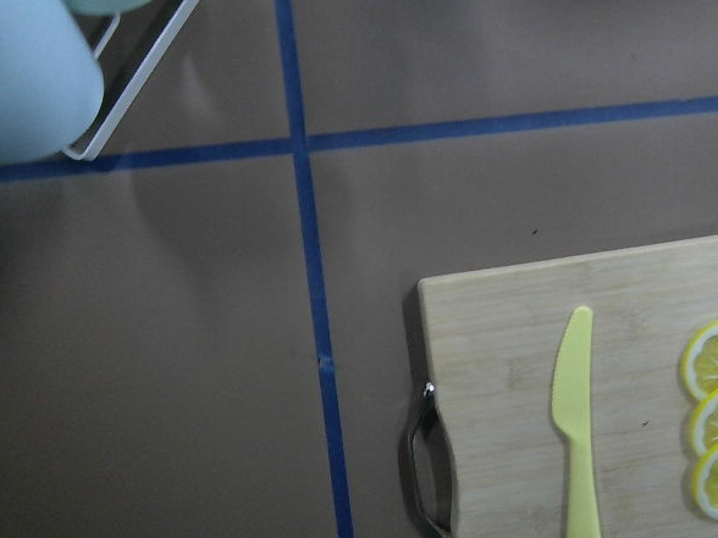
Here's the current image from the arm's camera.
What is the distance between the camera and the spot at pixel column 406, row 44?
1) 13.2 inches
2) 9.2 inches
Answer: 1
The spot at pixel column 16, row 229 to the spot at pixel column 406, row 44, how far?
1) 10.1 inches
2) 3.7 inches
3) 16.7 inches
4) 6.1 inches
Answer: 1
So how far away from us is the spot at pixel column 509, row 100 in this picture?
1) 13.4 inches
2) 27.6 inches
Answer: 1
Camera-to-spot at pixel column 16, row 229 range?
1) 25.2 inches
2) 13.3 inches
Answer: 2
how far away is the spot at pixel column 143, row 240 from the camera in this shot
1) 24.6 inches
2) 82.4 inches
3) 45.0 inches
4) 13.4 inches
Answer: 4
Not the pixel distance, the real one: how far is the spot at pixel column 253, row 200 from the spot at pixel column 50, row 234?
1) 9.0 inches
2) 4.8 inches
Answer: 2
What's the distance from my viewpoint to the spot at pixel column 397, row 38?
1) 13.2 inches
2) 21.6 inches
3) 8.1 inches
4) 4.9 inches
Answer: 1
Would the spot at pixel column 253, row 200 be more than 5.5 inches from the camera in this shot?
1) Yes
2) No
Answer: 1
